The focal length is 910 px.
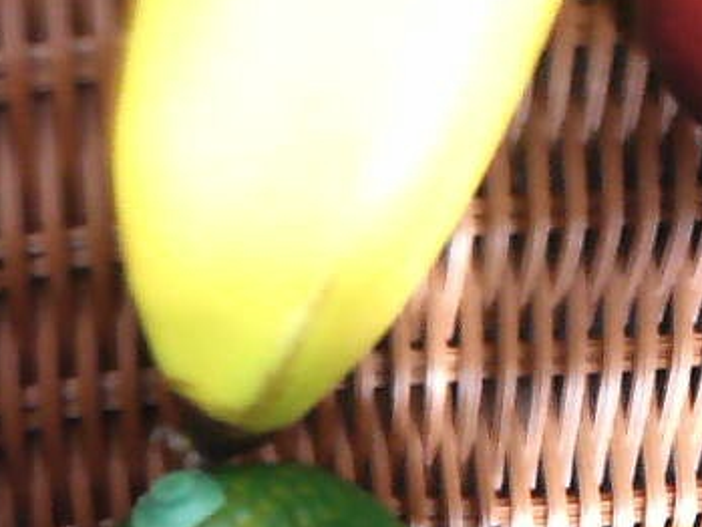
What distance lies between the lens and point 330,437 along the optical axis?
12.8 centimetres

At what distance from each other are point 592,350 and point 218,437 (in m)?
0.055

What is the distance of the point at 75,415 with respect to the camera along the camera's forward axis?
0.121 metres

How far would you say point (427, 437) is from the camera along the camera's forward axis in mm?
131

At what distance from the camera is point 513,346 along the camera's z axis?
0.130 metres

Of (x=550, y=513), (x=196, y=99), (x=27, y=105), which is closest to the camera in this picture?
(x=196, y=99)

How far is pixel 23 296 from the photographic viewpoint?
116 millimetres

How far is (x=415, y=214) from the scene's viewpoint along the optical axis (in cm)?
8.6

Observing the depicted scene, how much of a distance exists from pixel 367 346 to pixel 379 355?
2.9cm

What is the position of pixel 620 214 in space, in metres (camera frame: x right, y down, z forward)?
(0.036, -0.006, 0.128)

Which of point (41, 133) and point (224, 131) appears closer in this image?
point (224, 131)

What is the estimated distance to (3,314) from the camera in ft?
0.380

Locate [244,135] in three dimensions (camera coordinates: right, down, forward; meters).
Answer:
(-0.009, -0.011, 0.081)

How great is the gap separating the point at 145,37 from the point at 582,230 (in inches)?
2.71

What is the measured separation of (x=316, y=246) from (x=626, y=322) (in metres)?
0.064

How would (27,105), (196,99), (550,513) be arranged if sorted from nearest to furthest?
(196,99) < (27,105) < (550,513)

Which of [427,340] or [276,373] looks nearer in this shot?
[276,373]

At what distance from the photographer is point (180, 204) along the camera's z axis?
83 millimetres

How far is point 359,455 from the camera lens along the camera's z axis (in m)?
0.130

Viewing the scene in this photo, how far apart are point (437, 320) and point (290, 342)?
43 millimetres

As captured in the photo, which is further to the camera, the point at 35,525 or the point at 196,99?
the point at 35,525

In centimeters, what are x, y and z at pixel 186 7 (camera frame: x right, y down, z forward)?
(-1.4, -2.2, 7.9)
